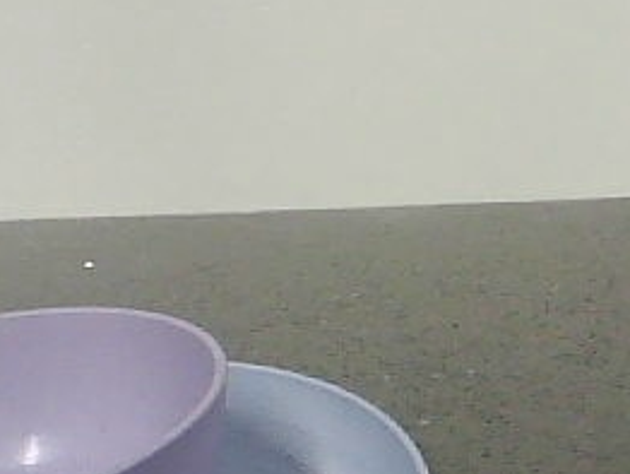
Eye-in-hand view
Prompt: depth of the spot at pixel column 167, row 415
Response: That's 35.2 centimetres.

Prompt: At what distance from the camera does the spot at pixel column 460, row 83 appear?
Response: I'd say 64.6 centimetres.

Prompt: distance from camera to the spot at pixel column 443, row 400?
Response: The depth is 41.9 centimetres.

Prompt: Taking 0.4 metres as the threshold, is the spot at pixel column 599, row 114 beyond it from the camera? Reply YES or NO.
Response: YES

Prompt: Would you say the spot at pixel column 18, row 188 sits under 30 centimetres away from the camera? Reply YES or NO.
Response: NO

